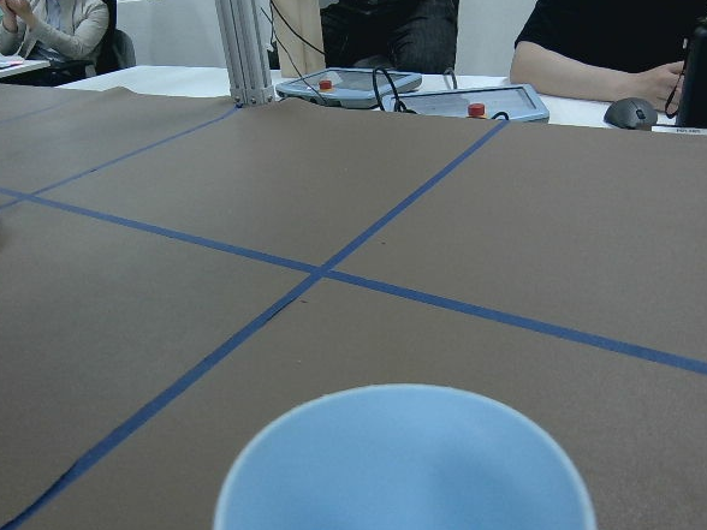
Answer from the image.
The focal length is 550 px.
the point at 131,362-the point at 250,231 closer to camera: The point at 131,362
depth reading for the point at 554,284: 373 millimetres
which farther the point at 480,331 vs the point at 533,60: The point at 533,60
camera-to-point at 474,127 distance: 682 millimetres
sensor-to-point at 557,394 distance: 285 millimetres
